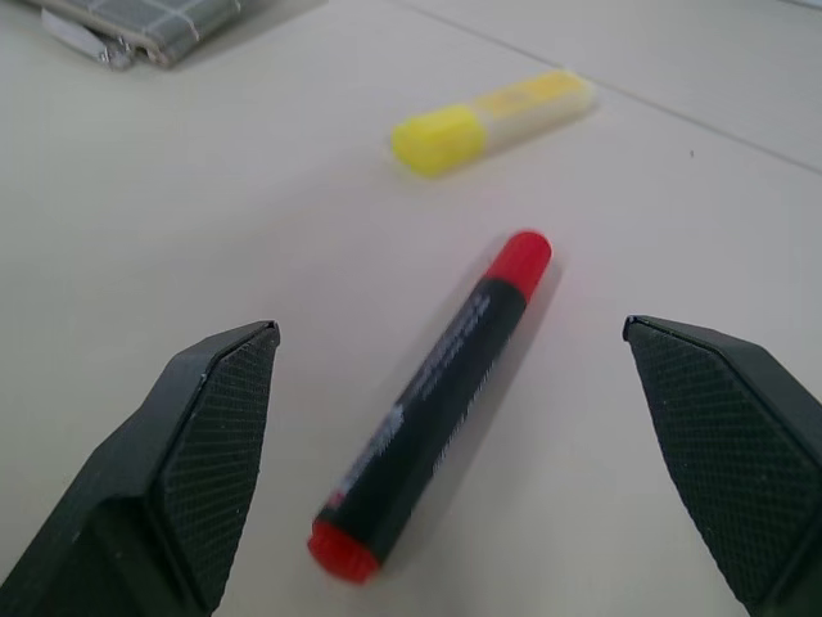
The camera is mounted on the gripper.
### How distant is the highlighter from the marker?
14.7 centimetres

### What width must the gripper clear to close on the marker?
1.7 centimetres

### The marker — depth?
12.8 centimetres

